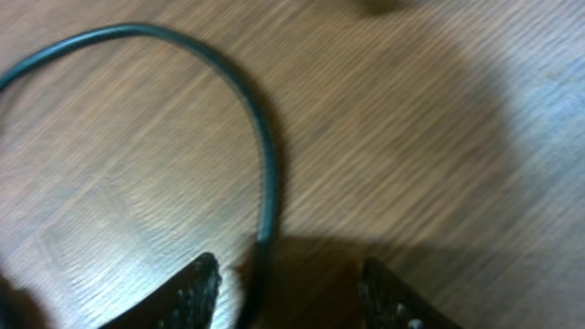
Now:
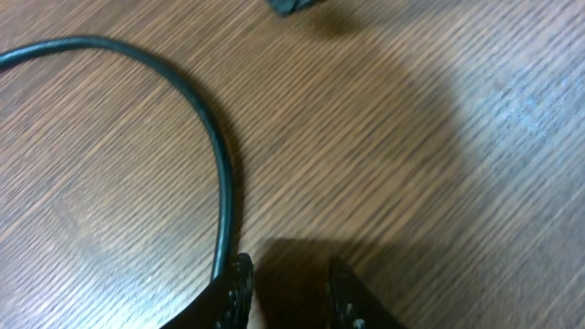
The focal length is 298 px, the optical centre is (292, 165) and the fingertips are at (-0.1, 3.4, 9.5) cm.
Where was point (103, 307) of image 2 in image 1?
[151, 282]
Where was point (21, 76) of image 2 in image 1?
[76, 63]
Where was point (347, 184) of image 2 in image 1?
[390, 173]
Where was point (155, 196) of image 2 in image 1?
[200, 179]
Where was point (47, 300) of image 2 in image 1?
[101, 272]
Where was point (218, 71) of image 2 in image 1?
[262, 59]
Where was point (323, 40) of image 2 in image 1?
[367, 28]
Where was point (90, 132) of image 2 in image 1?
[139, 116]
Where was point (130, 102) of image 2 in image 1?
[177, 88]
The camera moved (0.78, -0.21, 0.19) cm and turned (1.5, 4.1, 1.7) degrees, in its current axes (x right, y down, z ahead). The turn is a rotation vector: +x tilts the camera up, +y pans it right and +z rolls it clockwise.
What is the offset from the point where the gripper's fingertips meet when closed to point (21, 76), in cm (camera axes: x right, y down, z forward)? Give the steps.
In image 1: (76, 63)
Lens distortion: small
Corrected for the turn = (76, 63) rotated by (-1.5, -4.1, -1.7) degrees = (41, 73)
Disparity in x = 41 - 21 = 20 px
Pixels from centre = 41 - 292 = -251 px
Depth = (focal length * move right - pixels from centre * move ahead) / disparity = (298 * 0.78 - (-251) * 0.19) / 20 = (232.44 - (-47.69)) / 20 = 280.13 / 20 = 14.0 cm
Right of the camera ≈ -13.0 cm
Down from the camera ≈ -4.3 cm
From the fingertips = (right, down, depth) - fingertips = (-13.0, -4.3, 14.0) - (-0.1, 3.4, 9.5) = (-12.9, -7.7, 4.5) cm
Between the fingers? no
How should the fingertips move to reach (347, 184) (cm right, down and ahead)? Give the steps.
In image 1: (390, 173)
Lens distortion: small
Corrected for the turn = (390, 173) rotated by (-1.5, -4.1, -1.7) degrees = (367, 178)
Disparity in x = 367 - 347 = 20 px
Pixels from centre = 367 - 292 = 75 px
Depth = (focal length * move right - pixels from centre * move ahead) / disparity = (298 * 0.78 - 75 * 0.19) / 20 = (232.44 - 14.25) / 20 = 218.19 / 20 = 10.9 cm
Right of the camera = (x - centre x) * depth / focal length = (347 - 292) * 10.9 / 298 = 2.0 cm
Down from the camera = (y - centre y) * depth / focal length = (184 - 165) * 10.9 / 298 = 0.7 cm
From the fingertips = (right, down, depth) - fingertips = (2.0, 0.7, 10.9) - (-0.1, 3.4, 9.5) = (2.1, -2.7, 1.4) cm
Between the fingers? no
